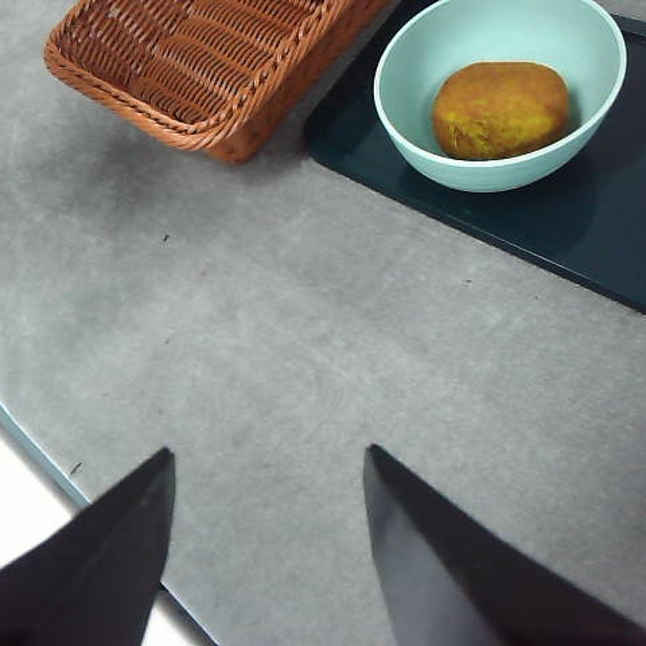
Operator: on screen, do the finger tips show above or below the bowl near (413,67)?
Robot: below
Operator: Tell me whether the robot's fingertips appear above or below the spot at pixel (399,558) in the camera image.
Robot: above
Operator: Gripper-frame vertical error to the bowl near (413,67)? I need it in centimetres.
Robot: up: 8.1cm
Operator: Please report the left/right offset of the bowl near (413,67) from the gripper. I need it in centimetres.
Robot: right: 8.4cm
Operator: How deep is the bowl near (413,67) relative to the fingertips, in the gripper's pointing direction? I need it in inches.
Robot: approx. 10.7in
